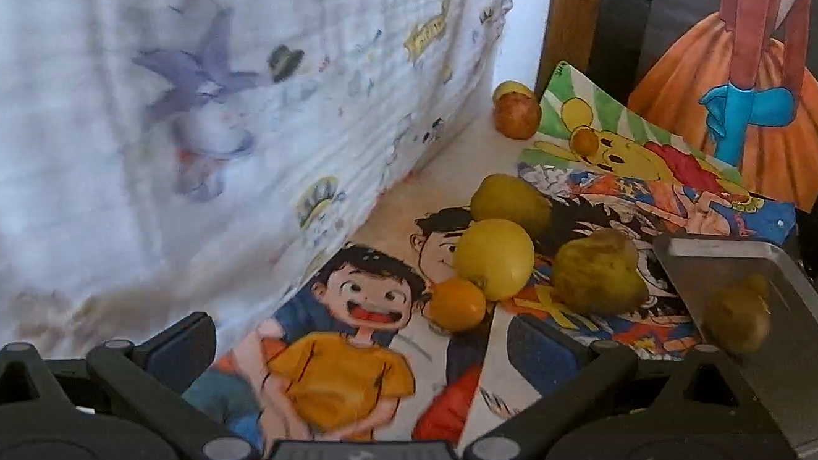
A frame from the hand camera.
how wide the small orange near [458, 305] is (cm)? The small orange near [458, 305]: about 4cm.
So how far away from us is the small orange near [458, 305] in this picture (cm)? The small orange near [458, 305] sits about 27cm away.
